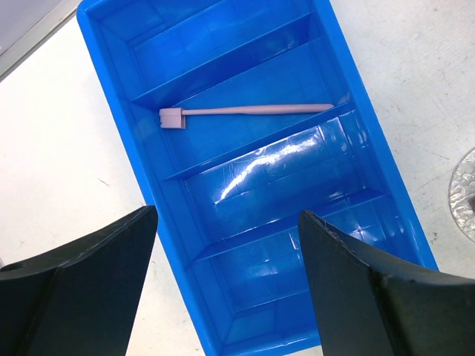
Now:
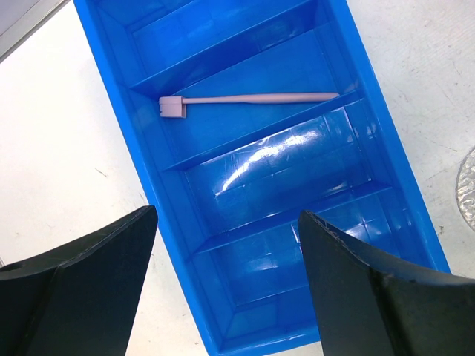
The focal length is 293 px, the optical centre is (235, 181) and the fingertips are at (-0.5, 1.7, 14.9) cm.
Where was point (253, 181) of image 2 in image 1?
[251, 189]
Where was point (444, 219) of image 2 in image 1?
[437, 226]
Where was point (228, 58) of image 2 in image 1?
[226, 71]
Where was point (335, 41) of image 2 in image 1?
[327, 55]
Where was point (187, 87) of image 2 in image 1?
[186, 98]
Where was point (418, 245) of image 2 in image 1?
[411, 251]
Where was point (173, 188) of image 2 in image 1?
[173, 197]
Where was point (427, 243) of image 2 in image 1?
[419, 250]
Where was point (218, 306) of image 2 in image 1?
[217, 313]
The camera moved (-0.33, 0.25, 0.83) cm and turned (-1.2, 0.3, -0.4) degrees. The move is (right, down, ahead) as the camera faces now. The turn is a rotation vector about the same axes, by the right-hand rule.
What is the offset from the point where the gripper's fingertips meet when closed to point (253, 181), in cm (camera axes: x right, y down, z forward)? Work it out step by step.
In image 1: (251, 189)
Lens distortion: small
Without the rotation = (251, 189) rotated by (1.2, -0.3, 0.4) degrees = (249, 183)
Shift in x = 249 - 253 = -4 px, too small to triangulate
Depth ≈ 30.8 cm
Right of the camera = (x - centre x) · depth / focal length = (253 - 235) · 30.8 / 293 = 1.9 cm
Down from the camera = (y - centre y) · depth / focal length = (181 - 181) · 30.8 / 293 = 0.0 cm
Offset = (right, down, depth) - fingertips = (1.9, 0.0, 30.8) - (-0.5, 1.7, 14.9) = (2.4, -1.7, 15.9) cm
Between the fingers? no
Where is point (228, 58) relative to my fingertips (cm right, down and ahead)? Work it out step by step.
In image 1: (226, 71)
Lens distortion: small
Without the rotation = (226, 71) rotated by (1.2, -0.3, 0.4) degrees = (225, 64)
Shift in y = 64 - 58 = 6 px, too small to triangulate
Depth ≈ 28.4 cm
Right of the camera = (x - centre x) · depth / focal length = (228 - 235) · 28.4 / 293 = -0.7 cm
Down from the camera = (y - centre y) · depth / focal length = (58 - 181) · 28.4 / 293 = -11.9 cm
Offset = (right, down, depth) - fingertips = (-0.7, -11.9, 28.4) - (-0.5, 1.7, 14.9) = (-0.2, -13.6, 13.5) cm
Between the fingers? no
